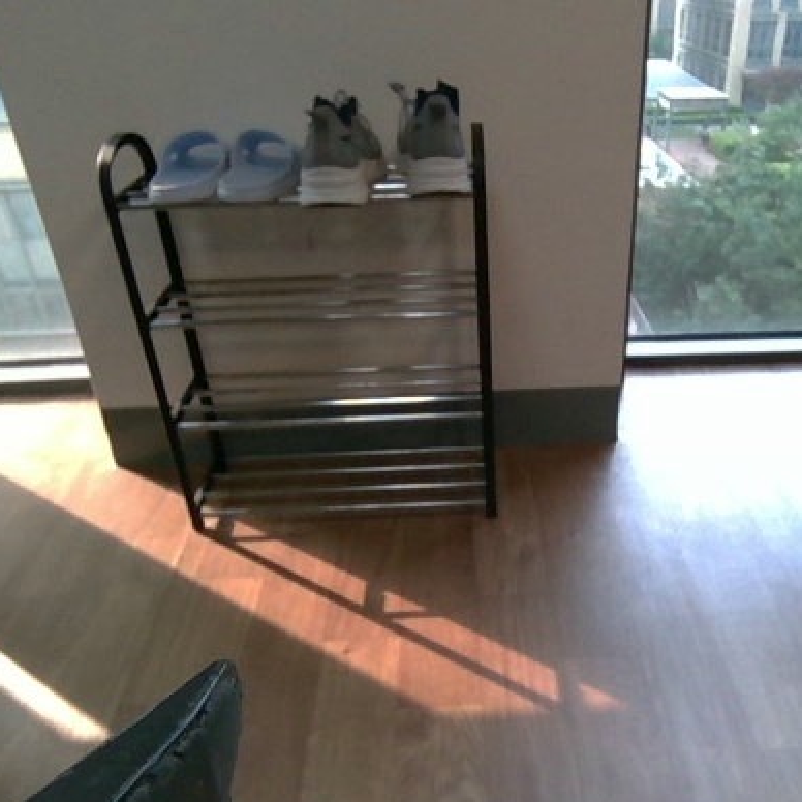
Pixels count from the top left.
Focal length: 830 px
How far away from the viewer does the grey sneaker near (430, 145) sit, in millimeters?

~1106 mm.

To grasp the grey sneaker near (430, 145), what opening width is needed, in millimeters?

~87 mm.

